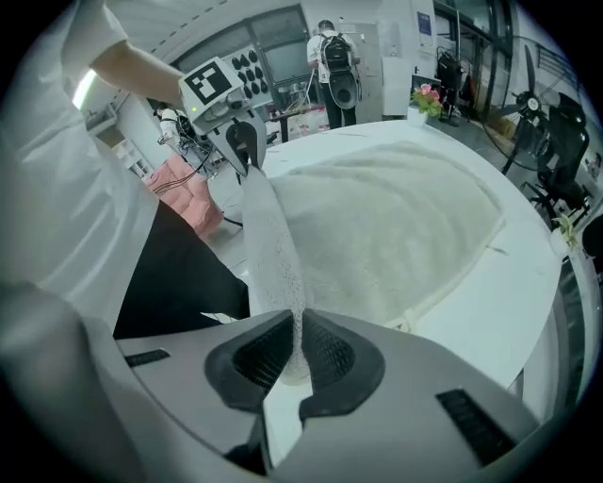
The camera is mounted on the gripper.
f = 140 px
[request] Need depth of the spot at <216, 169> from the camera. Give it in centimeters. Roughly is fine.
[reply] 260 centimeters
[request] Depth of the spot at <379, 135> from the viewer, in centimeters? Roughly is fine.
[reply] 33 centimeters
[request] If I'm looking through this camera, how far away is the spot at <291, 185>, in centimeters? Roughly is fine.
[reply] 27 centimeters
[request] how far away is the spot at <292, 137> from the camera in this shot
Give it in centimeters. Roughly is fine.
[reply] 228 centimeters
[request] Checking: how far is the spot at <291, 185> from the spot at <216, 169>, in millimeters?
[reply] 3224 millimeters
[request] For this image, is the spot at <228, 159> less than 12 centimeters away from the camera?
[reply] no
